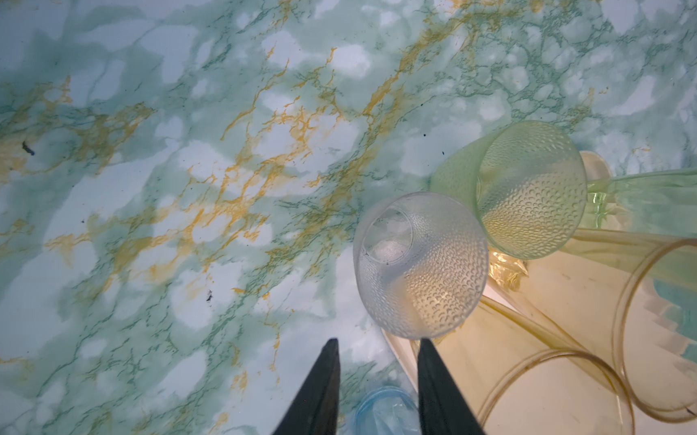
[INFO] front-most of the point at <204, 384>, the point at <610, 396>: point at <610, 396>
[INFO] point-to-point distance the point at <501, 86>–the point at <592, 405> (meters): 0.239
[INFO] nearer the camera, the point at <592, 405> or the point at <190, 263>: point at <592, 405>
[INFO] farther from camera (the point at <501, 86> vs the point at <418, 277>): point at <501, 86>
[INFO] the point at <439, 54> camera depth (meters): 0.237
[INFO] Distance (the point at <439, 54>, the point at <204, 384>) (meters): 0.333
